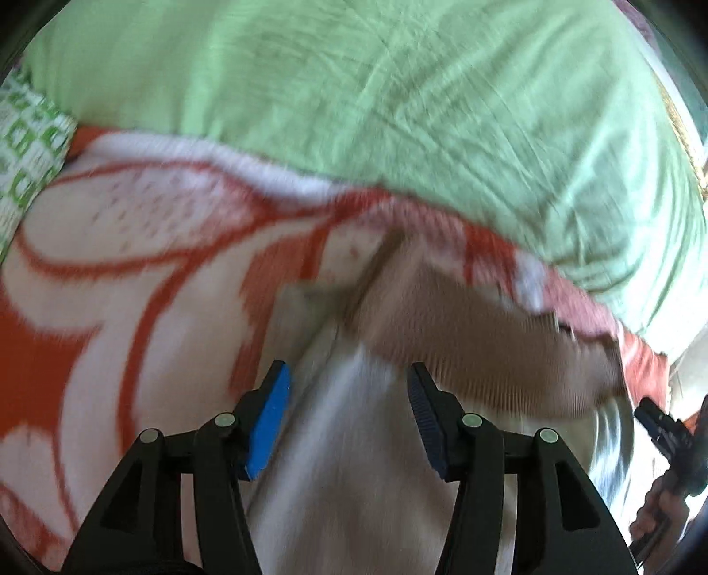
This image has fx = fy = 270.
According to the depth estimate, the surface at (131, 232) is 0.185 metres from the camera.
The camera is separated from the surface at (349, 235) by 0.227 metres.
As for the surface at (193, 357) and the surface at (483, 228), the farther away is the surface at (483, 228).
